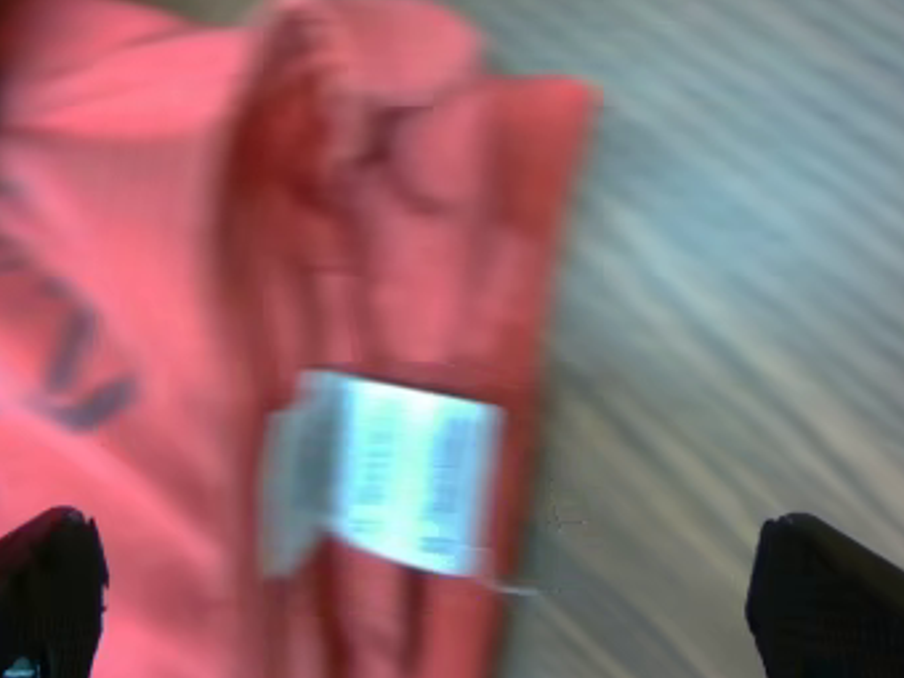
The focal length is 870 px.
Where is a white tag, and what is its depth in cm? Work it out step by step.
Pixel: (418, 440)
Edge pixels: (394, 560), (419, 392)
Span in pixels = sqrt((419 - 394)^2 + (560 - 392)^2) = 170 px
True span ≈ 3.9 cm
Distance = focal length * true span / span in pixels = 870 * 3.9 / 170 = 20.0 cm
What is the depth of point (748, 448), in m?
0.21
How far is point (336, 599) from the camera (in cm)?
20.3
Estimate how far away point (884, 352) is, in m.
0.21
